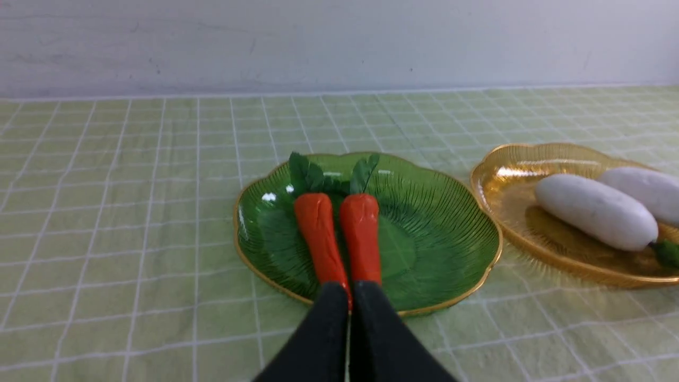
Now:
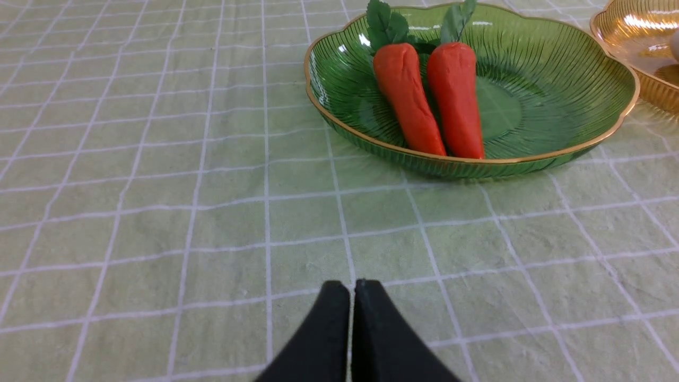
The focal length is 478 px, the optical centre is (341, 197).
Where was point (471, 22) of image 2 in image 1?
[376, 171]
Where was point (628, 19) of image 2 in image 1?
[501, 170]
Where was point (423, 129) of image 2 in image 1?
[333, 277]
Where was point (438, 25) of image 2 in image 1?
[350, 170]
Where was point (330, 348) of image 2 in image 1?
on the gripper
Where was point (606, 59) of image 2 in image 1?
[480, 210]
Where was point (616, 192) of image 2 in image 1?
[486, 331]
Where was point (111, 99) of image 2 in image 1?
[49, 235]
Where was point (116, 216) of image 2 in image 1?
[54, 364]
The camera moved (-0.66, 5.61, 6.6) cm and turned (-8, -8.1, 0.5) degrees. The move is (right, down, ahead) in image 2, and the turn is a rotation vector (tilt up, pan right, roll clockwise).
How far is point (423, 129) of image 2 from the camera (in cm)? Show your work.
Same point in image 1: (333, 277)
Lens distortion: small
Without the rotation = (333, 277) rotated by (8, 8.1, -0.5) degrees = (401, 210)
Shift in y = 210 - 129 = 81 px
Pixels from centre = 210 - 197 = 13 px
Depth = (focal length * move down - pixels from centre * move ahead) / shift = (478 * 5.61 - 13 * 6.6) / 81 = (2681.58 - 85.8) / 81 = 2595.78 / 81 = 32.0 cm
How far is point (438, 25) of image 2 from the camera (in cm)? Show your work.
Same point in image 1: (350, 170)
Lens distortion: small
Without the rotation = (350, 170) rotated by (8, 8.1, -0.5) degrees = (419, 101)
Shift in y = 101 - 25 = 76 px
Pixels from centre = 101 - 197 = -96 px
Depth = (focal length * move down - pixels from centre * move ahead) / shift = (478 * 5.61 - (-96) * 6.6) / 76 = (2681.58 - (-633.6)) / 76 = 3315.18 / 76 = 43.6 cm
